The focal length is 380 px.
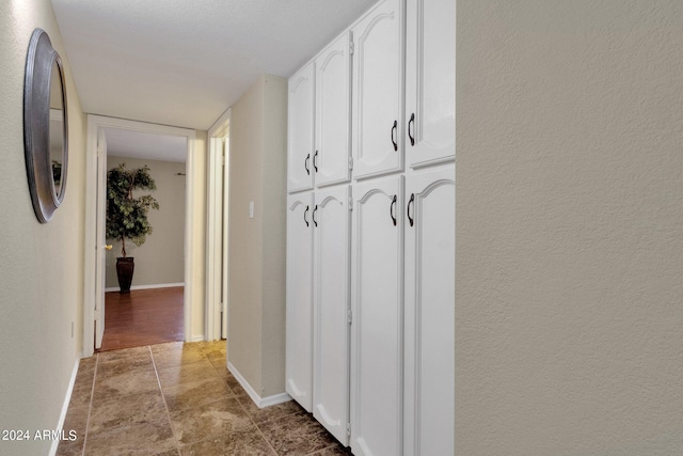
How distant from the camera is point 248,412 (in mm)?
2307

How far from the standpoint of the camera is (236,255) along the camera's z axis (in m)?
2.89

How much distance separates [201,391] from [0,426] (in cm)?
172

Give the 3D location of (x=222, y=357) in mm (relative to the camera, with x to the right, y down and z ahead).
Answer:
(-1027, 1115, 3289)

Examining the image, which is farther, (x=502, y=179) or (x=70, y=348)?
(x=70, y=348)

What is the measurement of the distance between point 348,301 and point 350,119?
2.90 ft

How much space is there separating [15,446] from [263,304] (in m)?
1.34

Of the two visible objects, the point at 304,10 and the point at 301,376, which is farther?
the point at 301,376

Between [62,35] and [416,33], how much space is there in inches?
72.5

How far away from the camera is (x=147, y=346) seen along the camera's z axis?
355cm

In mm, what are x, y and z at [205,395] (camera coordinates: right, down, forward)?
(-909, 1119, 2545)

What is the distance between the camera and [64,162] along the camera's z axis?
208cm

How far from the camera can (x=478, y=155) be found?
34.6 inches

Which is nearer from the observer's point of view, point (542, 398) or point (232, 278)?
point (542, 398)

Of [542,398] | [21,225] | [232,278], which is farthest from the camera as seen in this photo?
[232,278]

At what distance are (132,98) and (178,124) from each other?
0.68 m

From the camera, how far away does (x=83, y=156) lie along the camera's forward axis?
10.8 feet

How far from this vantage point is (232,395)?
254 cm

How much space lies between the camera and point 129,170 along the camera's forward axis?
6.34 meters

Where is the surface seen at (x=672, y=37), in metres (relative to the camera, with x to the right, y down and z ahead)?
(0.51, -0.29, 0.59)

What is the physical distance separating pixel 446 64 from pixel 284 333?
1.85m

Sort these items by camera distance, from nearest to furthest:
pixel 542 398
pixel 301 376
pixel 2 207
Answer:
pixel 542 398 < pixel 2 207 < pixel 301 376

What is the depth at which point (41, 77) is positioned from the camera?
1407mm
